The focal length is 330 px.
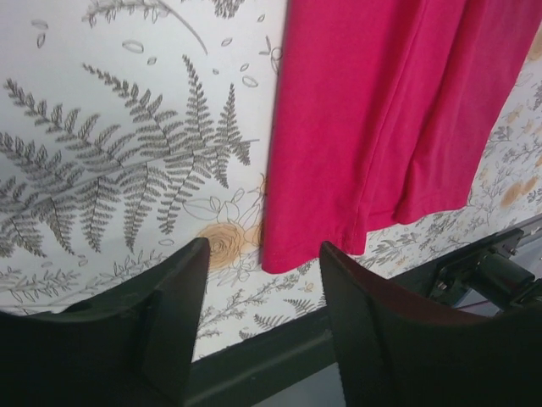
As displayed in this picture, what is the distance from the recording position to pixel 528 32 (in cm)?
26.6

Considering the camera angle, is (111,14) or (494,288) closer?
(111,14)

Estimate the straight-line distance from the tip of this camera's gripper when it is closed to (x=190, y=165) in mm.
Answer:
67

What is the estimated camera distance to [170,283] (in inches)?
3.71

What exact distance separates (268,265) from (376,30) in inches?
6.68

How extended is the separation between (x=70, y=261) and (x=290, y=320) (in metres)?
0.206

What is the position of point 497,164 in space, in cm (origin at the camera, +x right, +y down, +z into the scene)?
(25.9, -4.7, 36.4)

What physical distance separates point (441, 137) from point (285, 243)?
6.06 inches

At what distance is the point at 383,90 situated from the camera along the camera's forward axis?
0.215 meters

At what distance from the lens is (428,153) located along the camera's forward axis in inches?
10.66

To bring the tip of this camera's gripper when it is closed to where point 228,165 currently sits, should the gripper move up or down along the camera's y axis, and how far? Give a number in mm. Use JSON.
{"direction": "up", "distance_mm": 42}

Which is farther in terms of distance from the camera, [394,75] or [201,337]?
[201,337]

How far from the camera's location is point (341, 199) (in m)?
0.254

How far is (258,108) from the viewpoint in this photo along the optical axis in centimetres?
18.7

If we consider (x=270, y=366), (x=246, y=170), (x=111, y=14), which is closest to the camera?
(x=111, y=14)

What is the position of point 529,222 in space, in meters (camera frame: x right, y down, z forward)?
(0.416, 0.025, 0.514)

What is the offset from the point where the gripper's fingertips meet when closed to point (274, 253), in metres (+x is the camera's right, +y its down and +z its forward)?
(0.009, 0.017, 0.095)

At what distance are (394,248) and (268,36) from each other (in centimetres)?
25.5

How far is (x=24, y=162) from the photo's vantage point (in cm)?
14.5

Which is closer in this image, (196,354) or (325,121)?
(325,121)

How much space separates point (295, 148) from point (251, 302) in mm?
135

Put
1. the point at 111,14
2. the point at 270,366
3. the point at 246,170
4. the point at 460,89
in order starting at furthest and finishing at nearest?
the point at 270,366, the point at 460,89, the point at 246,170, the point at 111,14

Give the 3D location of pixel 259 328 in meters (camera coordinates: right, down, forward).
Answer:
(-0.004, 0.109, 0.298)

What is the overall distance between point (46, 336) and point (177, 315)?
0.060 meters

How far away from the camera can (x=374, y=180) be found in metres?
0.251

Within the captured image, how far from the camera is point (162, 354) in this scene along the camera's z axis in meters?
0.087

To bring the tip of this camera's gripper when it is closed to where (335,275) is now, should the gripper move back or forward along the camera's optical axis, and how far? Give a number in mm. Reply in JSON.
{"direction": "back", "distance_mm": 38}
